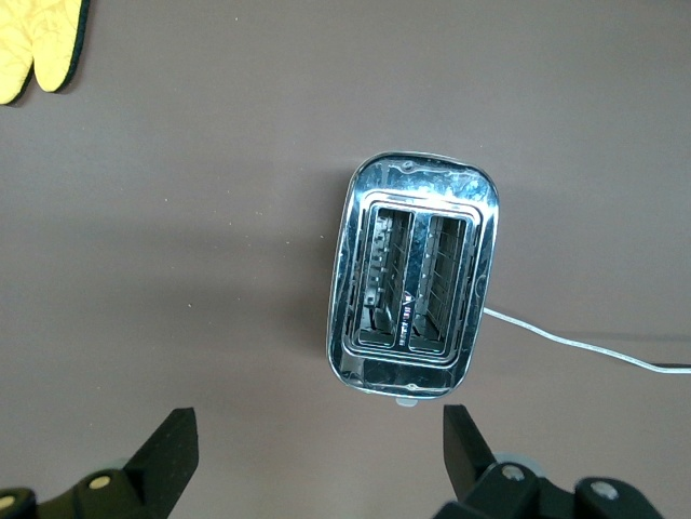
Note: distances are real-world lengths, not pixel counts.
Pixel (515, 77) lies at a distance from pixel (220, 388) of about 612 millimeters.
The range from the camera to pixel (86, 200) is 592 millimeters.
The camera is separated from pixel (293, 168) by 584 millimeters.
By my estimate, pixel (515, 77) is 563 millimeters from the camera.
Along the camera's viewing axis, pixel (293, 388) is 627 millimeters out.
